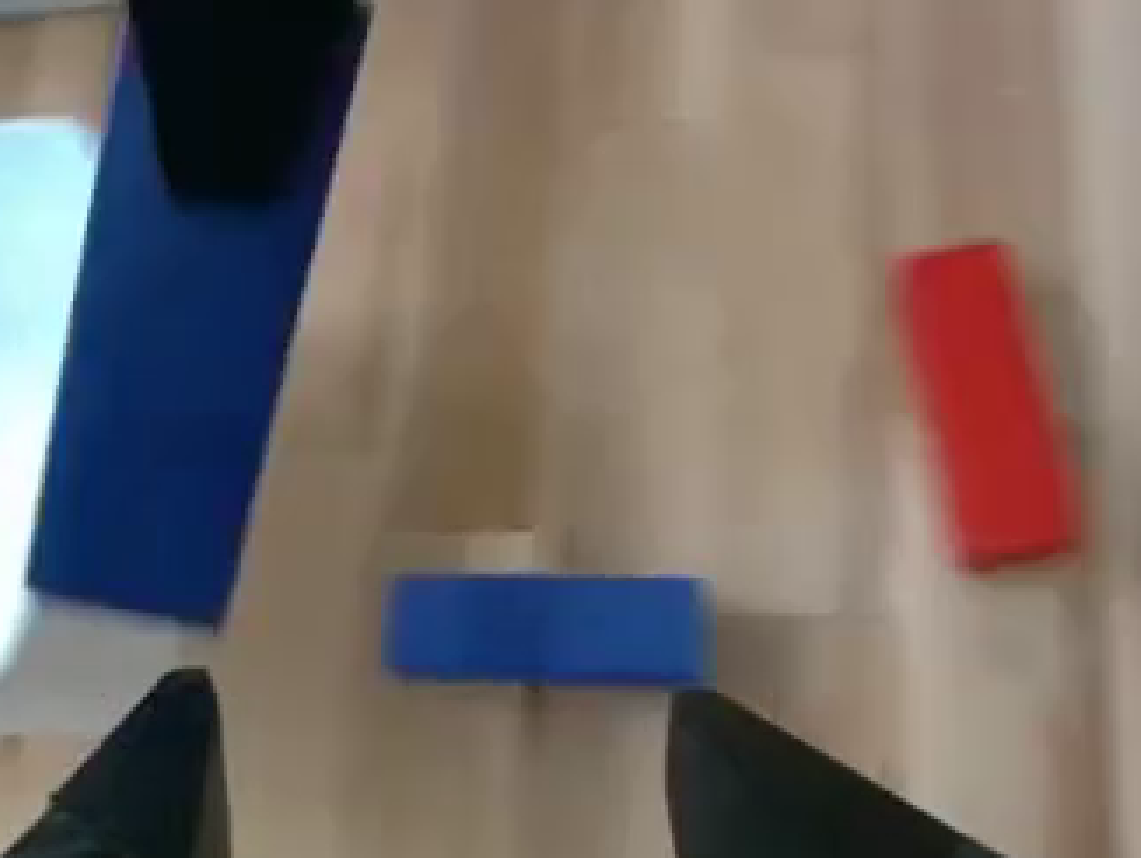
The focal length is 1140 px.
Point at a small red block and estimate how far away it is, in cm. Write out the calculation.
Position in the image: (1009, 481)
Edge pixels: (947, 250), (1026, 558)
Apparent span = √((1026 − 947)² + (558 − 250)²) = 318 px
Real span ≈ 7.6 cm
Depth = focal length × real span ÷ apparent span = 1140 × 7.6 ÷ 318 = 27.2 cm
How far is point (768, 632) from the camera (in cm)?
26.8
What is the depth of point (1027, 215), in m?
0.28
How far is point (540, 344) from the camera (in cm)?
30.2
